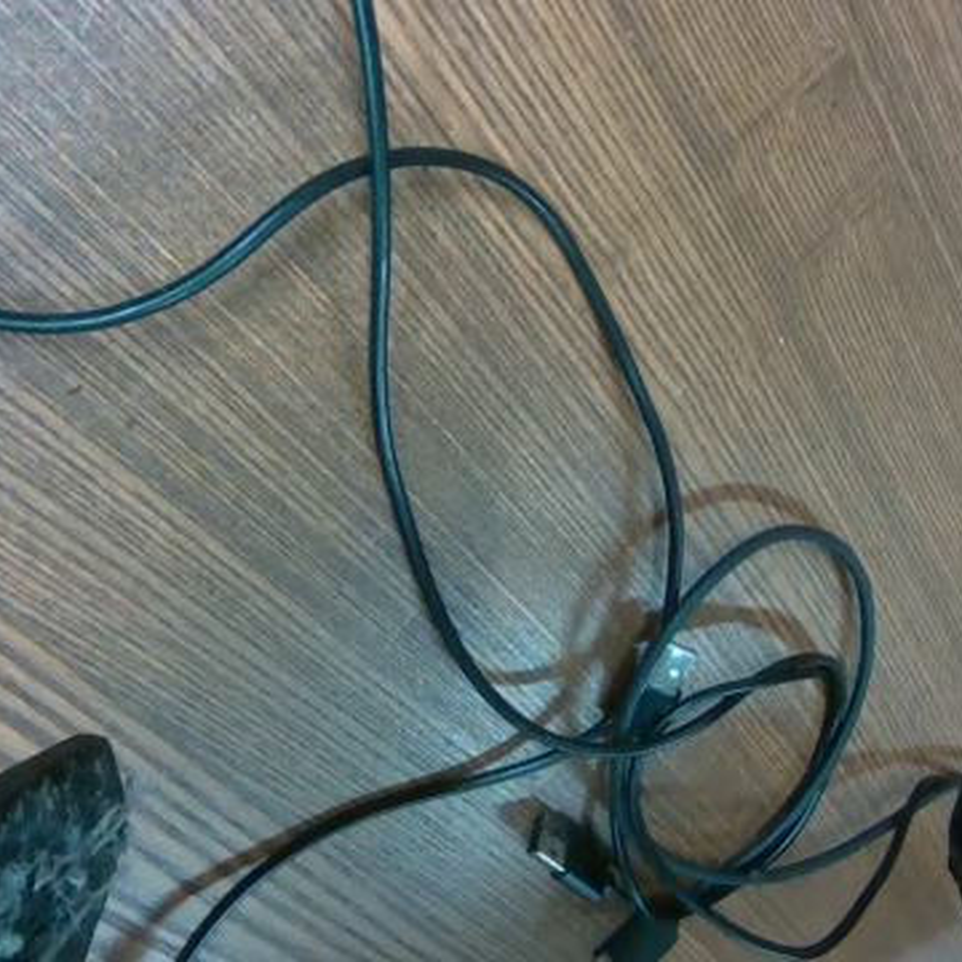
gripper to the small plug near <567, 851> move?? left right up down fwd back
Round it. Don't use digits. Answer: Right by one centimetre, down by twelve centimetres, forward by ten centimetres.
